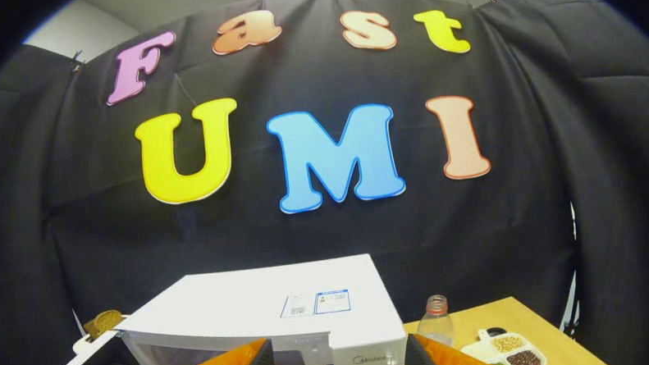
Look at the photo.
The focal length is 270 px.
Question: What's the camera's distance to the microwave oven near <269, 317>? Measure in centimetres. Round it.
Answer: 27

Question: distance from camera to the spot at pixel <405, 217>? Measure in centimetres. Round it.
Answer: 68

Question: please estimate depth for the spot at pixel <373, 307>
Measure in centimetres. Round it.
Answer: 26

Question: Find the distance between the spot at pixel <218, 226> and the camera. Measure in centimetres. Round it.
Answer: 66

Question: Checking: how far is the spot at pixel <314, 200> from my camera right now? Measure in centimetres. Round it.
Answer: 68

